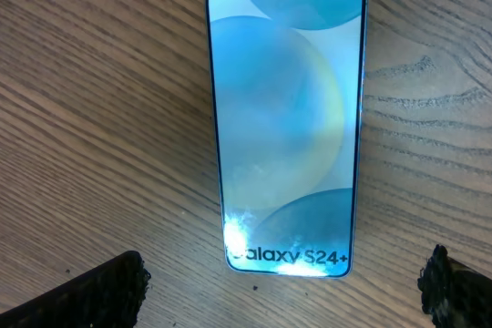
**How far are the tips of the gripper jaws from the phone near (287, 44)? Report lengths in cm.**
The straight-line distance between the gripper tips and the phone is 10.1 cm.

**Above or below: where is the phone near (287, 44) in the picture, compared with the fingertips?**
The phone near (287, 44) appears above the fingertips in the picture.

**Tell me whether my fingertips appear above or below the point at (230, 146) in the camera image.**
The fingertips appear below the point at (230, 146) in the camera image.

